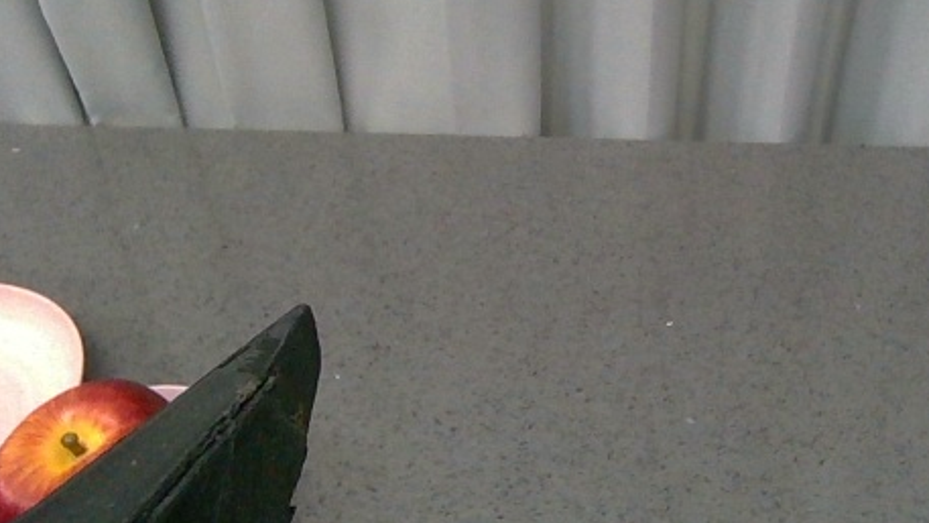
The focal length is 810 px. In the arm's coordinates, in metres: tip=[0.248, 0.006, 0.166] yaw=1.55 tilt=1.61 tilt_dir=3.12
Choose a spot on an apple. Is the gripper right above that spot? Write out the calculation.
Apple: at (70, 430)
Going straight down, the gripper lands: below the image
Error right in the image ≈ -0.202 m
Error up in the image ≈ 0.142 m
Image right, in the arm's axes = (cos(yaw), sin(yaw)) = (cos(1.55), sin(1.55)) = (0.021, 1.000)
Image up, in the arm's axes = (-sin(yaw), cos(yaw)) = (-1.000, 0.021)
Move = error right × image right + error up × image up = -0.202 × (0.021, 1.000) + 0.142 × (-1.000, 0.021) = (-0.146, -0.199) m
Target = tip + move = (0.248, 0.006) + (-0.146, -0.199) = (0.102, -0.193) m
Distance to move = √((-0.146)² + (-0.199)²) = 0.247 m
Lined up (within 0.02 m)? 0.247 ≥ 0.02, so no
